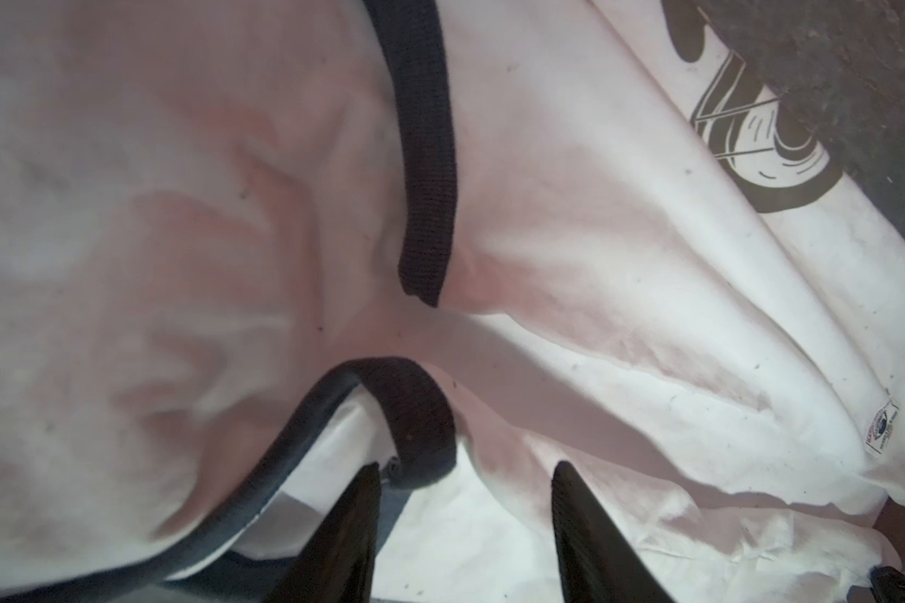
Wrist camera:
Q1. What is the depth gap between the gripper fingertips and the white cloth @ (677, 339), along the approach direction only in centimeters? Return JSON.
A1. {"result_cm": 7.8}

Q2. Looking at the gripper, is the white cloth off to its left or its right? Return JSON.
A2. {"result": "right"}

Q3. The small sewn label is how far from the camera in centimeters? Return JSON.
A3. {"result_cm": 27.1}

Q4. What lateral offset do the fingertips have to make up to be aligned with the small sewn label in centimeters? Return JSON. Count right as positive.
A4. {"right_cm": 31.1}

